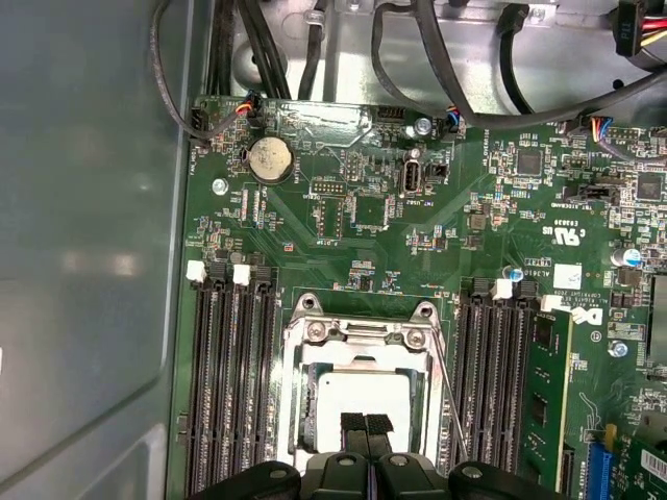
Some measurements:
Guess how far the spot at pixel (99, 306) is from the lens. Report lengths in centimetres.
That's 13.8 cm.

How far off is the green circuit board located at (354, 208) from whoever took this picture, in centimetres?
Looks like 19.7 cm.

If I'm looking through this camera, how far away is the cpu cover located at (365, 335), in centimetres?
I'd estimate 19.1 cm.

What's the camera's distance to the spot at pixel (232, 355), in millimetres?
Looks like 195 mm.

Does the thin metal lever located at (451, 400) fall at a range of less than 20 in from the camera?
Yep

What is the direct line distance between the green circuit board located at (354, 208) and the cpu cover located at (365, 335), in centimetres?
Somewhere around 6.0 cm.

